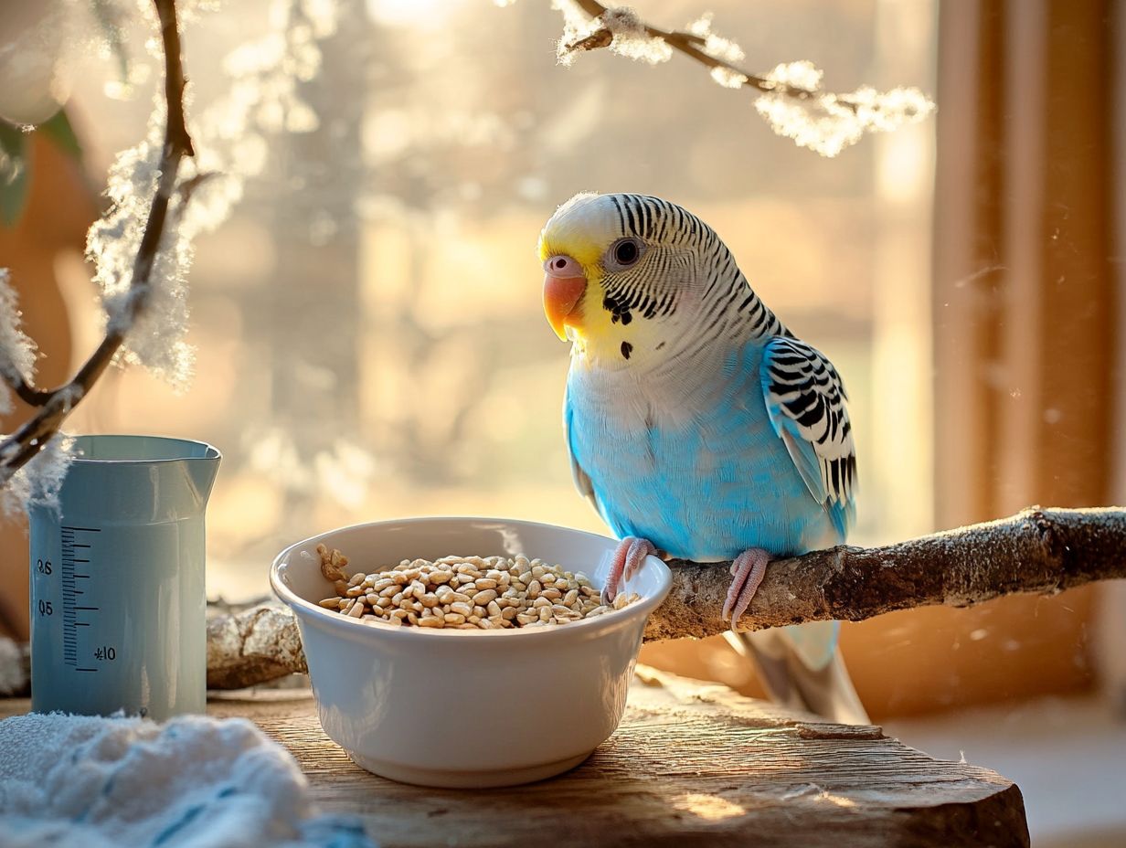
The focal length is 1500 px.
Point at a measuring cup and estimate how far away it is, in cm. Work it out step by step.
Position in the image: (122, 580)
Endpoints: (107, 713), (139, 436)
Apparent size = √((139 - 107)² + (713 - 436)²) = 279 px
Actual size ≈ 6.2 cm
Distance from the camera = focal length · actual size / apparent size = 1500 · 6.2 / 279 = 33.3 cm
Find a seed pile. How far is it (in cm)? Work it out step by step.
Position in the image: (465, 592)
Endpoints: (321, 572), (636, 599)
Apparent size = √((636 - 321)² + (599 - 572)²) = 316 px
Actual size ≈ 7.0 cm
Distance from the camera = focal length · actual size / apparent size = 1500 · 7.0 / 316 = 33.2 cm
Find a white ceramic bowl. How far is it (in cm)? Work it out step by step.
Position in the image: (466, 670)
Endpoints: (304, 647), (632, 670)
Apparent size = √((632 - 304)² + (670 - 647)²) = 329 px
Actual size ≈ 6.7 cm
Distance from the camera = focal length · actual size / apparent size = 1500 · 6.7 / 329 = 30.5 cm
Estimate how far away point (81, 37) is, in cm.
32.2
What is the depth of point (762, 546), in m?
0.367
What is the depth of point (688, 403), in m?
0.356
